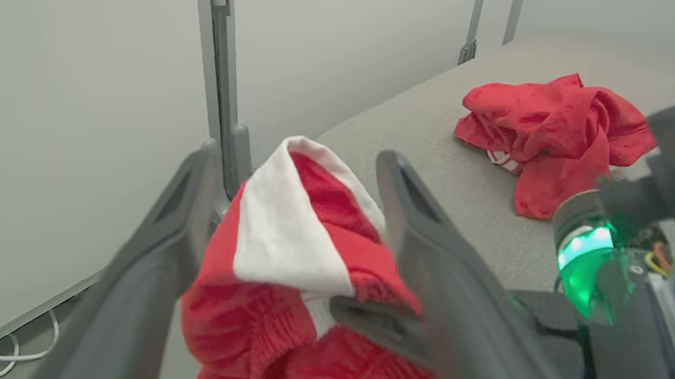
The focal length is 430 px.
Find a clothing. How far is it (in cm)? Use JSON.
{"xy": [556, 130], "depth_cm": 42.7}
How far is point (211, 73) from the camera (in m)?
0.788
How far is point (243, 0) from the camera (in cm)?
78.2
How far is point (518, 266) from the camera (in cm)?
41.8
